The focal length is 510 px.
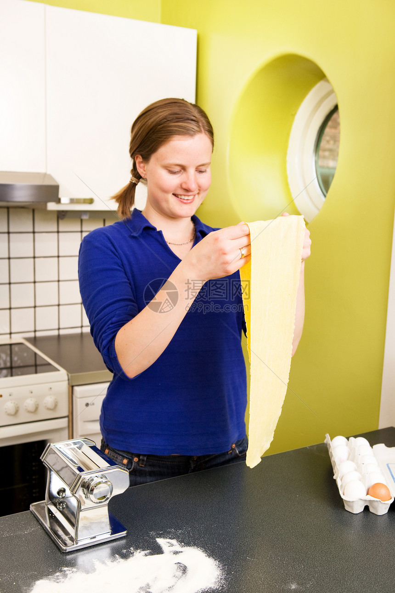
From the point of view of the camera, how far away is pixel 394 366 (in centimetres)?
126

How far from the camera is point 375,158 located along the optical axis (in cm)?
127

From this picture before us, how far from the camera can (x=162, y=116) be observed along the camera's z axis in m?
0.99

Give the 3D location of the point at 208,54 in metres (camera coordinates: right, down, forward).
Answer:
(0.04, -0.94, 2.01)

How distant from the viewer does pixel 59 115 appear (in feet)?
5.99

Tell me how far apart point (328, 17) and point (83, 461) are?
4.28ft

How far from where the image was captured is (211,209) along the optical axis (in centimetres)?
201

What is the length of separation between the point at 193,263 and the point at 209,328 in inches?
11.6

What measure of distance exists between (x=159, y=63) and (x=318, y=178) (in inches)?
31.1

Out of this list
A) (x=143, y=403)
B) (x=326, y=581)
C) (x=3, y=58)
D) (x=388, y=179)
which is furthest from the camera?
(x=3, y=58)

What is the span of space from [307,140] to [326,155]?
0.08 metres

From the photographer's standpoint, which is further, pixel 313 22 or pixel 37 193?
pixel 37 193

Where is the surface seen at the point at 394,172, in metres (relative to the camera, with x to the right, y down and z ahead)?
(0.47, -0.30, 1.23)

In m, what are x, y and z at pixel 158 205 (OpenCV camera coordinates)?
(-0.08, -0.19, 1.05)

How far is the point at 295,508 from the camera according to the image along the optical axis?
79 cm

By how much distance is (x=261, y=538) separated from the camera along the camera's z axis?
2.33ft

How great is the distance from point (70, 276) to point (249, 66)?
114 centimetres

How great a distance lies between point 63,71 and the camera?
5.91 feet

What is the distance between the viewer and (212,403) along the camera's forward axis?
1.04m

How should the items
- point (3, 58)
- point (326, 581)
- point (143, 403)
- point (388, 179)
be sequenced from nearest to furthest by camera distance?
point (326, 581)
point (143, 403)
point (388, 179)
point (3, 58)

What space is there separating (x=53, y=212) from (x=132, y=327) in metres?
1.53

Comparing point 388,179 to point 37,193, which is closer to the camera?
point 388,179

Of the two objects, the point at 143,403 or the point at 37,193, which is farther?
the point at 37,193
